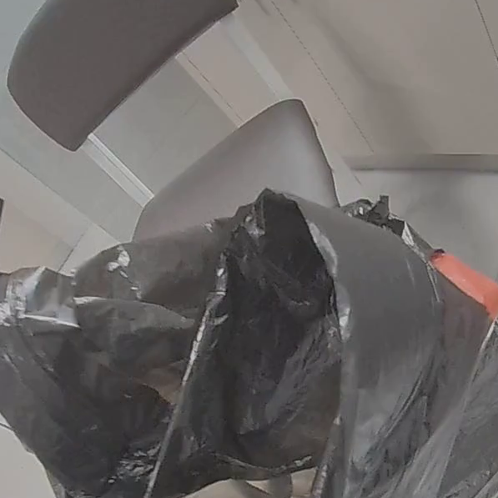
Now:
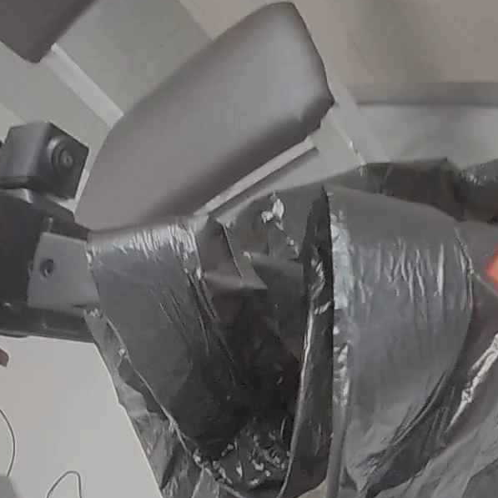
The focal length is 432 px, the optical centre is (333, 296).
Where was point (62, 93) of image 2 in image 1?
[95, 174]
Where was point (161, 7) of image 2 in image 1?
[177, 85]
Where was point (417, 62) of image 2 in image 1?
[410, 138]
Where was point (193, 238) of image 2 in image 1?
moved
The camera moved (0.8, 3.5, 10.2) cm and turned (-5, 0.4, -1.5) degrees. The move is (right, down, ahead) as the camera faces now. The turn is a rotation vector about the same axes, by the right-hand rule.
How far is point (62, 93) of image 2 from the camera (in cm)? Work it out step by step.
Same point in image 1: (95, 174)
Lens distortion: too large to triangulate
Estimated depth ≈ 77.7 cm
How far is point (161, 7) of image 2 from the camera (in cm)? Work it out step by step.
Same point in image 1: (177, 85)
Lens distortion: too large to triangulate
Estimated depth ≈ 87.2 cm
